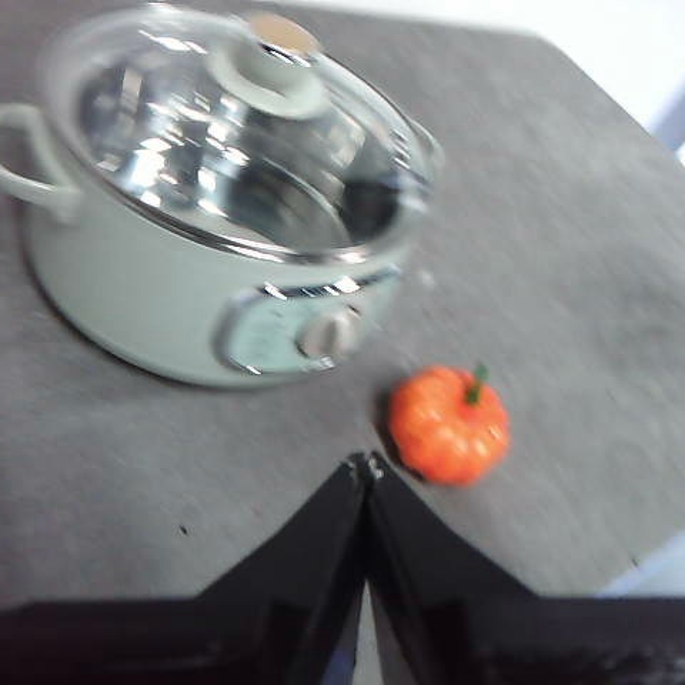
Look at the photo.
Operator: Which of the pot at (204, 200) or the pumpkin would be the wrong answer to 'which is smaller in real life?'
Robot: The pot.
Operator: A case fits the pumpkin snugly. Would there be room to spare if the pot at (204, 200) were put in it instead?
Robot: No.
